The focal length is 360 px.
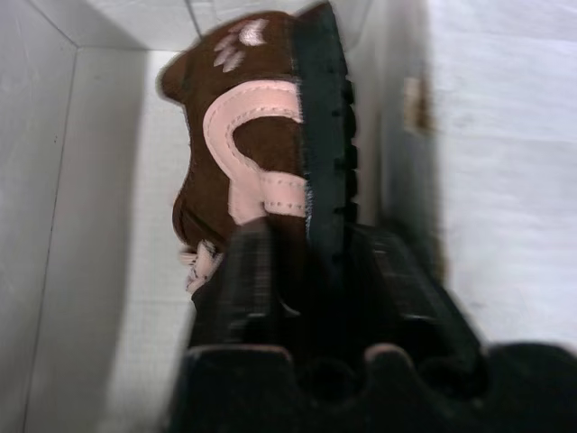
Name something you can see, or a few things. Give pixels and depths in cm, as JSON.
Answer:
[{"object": "shoe", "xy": [256, 154], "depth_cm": 9.7}]

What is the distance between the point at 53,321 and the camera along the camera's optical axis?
202 millimetres

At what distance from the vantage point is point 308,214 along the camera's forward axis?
86 mm

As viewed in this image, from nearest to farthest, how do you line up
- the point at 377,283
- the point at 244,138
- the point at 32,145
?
the point at 377,283, the point at 244,138, the point at 32,145

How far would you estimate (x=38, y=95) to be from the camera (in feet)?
0.734

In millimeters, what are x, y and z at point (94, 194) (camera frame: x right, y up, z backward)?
(-115, 13, -216)

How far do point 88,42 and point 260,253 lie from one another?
23.4 centimetres

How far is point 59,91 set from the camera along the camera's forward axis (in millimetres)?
226

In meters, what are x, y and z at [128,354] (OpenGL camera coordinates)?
(-0.086, -0.077, -0.197)

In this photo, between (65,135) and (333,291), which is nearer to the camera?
(333,291)

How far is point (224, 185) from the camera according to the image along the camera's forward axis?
110 millimetres

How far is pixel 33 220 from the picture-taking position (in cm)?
21.0

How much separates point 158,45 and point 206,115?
16.4cm

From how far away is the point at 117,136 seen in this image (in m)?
0.223

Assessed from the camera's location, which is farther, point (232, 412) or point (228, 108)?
point (228, 108)

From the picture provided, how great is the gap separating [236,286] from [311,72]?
0.060m

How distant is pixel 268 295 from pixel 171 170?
0.171 meters

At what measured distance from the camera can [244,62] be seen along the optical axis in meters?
0.101
